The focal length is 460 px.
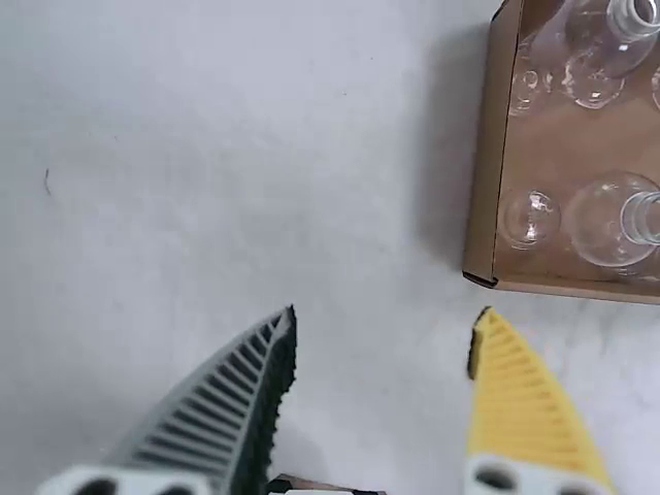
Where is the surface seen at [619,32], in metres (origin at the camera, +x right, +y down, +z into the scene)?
(0.109, -0.082, 0.176)

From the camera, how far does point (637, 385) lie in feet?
0.95

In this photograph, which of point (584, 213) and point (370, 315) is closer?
point (584, 213)

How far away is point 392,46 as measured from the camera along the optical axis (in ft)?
0.91

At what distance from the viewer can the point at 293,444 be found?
0.28 m

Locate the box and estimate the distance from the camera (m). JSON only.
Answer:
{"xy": [495, 155], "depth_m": 0.246}

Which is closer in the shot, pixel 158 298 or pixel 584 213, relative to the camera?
pixel 584 213

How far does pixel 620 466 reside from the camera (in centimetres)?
28.6

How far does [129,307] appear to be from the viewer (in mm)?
269

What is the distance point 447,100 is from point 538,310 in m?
0.14

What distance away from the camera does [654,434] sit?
288mm

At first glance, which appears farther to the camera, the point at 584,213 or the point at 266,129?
the point at 266,129

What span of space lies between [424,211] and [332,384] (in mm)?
118

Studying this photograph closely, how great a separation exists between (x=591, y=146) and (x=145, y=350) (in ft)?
0.95

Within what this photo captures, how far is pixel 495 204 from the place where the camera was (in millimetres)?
238

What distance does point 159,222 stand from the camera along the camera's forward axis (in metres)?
0.27

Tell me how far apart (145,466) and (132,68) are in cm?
25.0

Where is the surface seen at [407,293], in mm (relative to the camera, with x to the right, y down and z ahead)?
(46, 27, 280)
